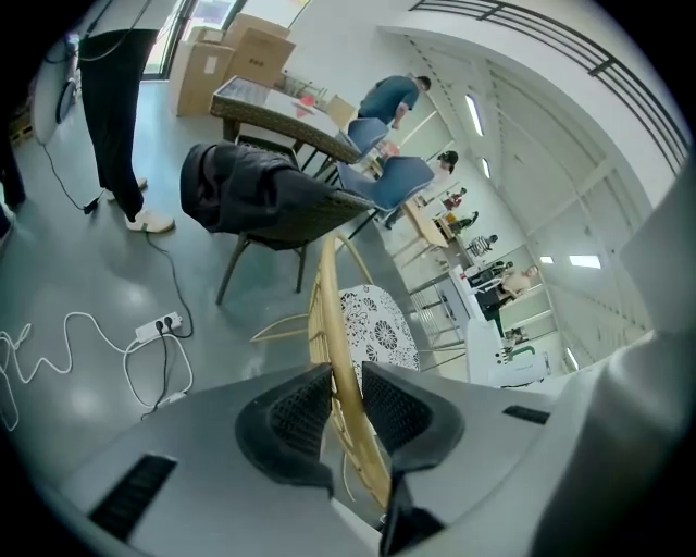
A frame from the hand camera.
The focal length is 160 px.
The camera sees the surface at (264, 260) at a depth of 81.5 centimetres.
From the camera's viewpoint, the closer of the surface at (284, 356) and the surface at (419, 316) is the surface at (284, 356).
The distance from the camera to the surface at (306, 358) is 73.2 centimetres.
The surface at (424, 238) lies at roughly 137.3 centimetres from the camera.
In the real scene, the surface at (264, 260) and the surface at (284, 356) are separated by 49.5 centimetres, point to point.
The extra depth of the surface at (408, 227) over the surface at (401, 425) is 282.8 centimetres.
